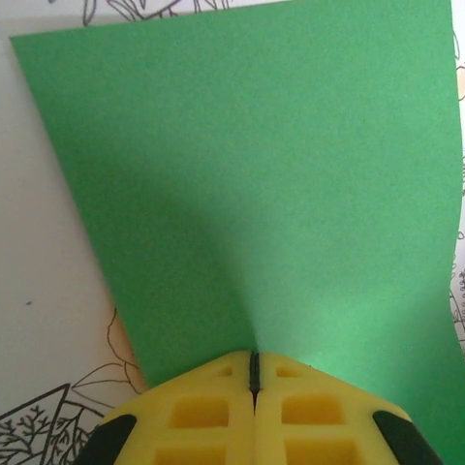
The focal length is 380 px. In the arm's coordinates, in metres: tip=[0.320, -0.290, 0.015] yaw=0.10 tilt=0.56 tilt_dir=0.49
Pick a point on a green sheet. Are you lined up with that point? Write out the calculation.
Green sheet: at (259, 157)
Going straight down, the gripper lands at: (251, 369)
Error right in the image ≈ 0.001 m
Error up in the image ≈ 0.052 m
Image right, in the arm's axes = (cos(yaw), sin(yaw)) = (cos(0.10), sin(0.10)) = (0.995, 0.100)
Image up, in the arm's axes = (-sin(yaw), cos(yaw)) = (-0.100, 0.995)
Move = error right × image right + error up × image up = 0.001 × (0.995, 0.100) + 0.052 × (-0.100, 0.995) = (-0.004, 0.052) m
New position = tip + move = (0.320, -0.290) + (-0.004, 0.052) = (0.316, -0.238) m
Distance to move = √((-0.004)² + 0.052²) = 0.052 m
Lined up (within 0.02 m)? 0.052 ≥ 0.02, so no
